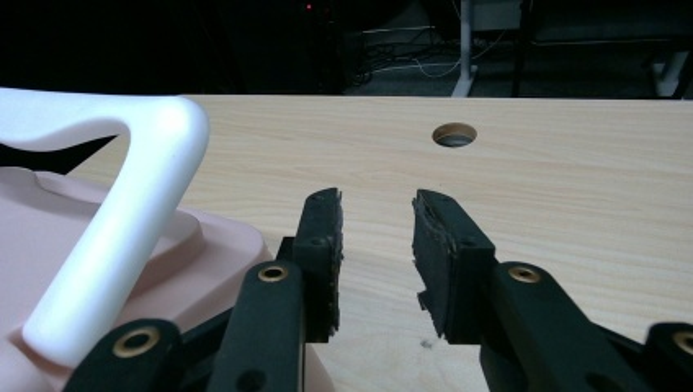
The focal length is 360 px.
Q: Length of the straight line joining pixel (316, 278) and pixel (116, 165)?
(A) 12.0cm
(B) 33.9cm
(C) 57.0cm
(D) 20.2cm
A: C
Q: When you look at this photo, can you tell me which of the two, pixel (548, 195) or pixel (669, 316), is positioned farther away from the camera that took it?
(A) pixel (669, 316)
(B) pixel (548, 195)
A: B
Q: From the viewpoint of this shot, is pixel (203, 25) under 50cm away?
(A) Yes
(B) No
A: B
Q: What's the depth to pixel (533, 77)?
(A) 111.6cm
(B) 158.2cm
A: B
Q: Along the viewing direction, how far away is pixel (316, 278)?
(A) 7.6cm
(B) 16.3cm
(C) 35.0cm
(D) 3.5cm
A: A
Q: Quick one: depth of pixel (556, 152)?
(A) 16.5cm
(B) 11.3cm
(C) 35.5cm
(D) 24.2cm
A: C
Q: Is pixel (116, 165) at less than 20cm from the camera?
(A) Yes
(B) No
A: B
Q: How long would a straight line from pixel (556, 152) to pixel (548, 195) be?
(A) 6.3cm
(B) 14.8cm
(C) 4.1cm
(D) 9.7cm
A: A
